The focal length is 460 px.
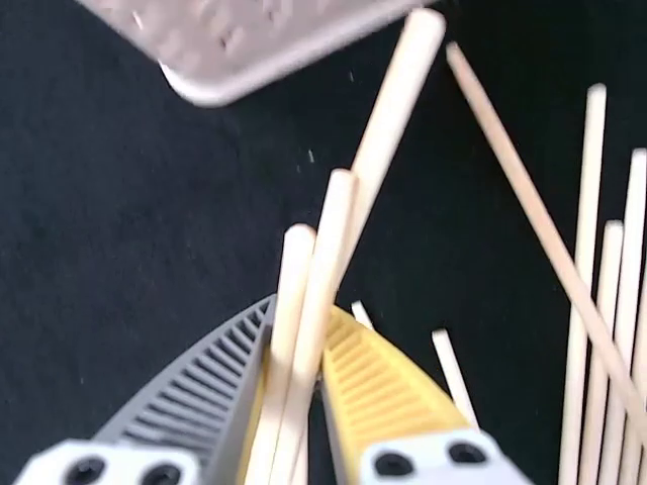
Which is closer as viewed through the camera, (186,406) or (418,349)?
(186,406)

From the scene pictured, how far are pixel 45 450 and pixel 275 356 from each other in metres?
0.128

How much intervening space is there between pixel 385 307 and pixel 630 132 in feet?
0.346

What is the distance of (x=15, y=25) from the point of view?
17.9 cm

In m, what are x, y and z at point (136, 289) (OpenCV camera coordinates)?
(-0.067, 0.020, 0.177)

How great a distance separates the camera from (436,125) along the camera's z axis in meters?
0.166

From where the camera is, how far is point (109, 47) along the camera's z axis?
176 millimetres

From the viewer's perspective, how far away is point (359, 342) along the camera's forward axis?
0.112 m

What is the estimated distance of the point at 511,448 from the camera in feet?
0.553

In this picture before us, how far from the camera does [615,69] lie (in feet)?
0.528

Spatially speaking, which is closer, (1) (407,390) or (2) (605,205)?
(1) (407,390)

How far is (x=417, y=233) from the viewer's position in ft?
0.551

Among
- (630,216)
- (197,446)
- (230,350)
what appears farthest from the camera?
(630,216)

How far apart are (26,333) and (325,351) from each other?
0.134 m

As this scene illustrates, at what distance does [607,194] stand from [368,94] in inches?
3.60

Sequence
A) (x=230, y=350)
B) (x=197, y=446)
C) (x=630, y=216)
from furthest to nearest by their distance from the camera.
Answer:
(x=630, y=216) > (x=230, y=350) > (x=197, y=446)

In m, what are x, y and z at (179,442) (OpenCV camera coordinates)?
(-0.022, 0.035, 0.078)

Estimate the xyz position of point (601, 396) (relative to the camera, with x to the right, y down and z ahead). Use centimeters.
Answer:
(10.3, 5.7, 16.4)

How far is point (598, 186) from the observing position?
0.533ft

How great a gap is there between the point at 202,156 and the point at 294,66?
4.8cm

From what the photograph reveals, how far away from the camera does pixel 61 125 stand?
17.8 centimetres
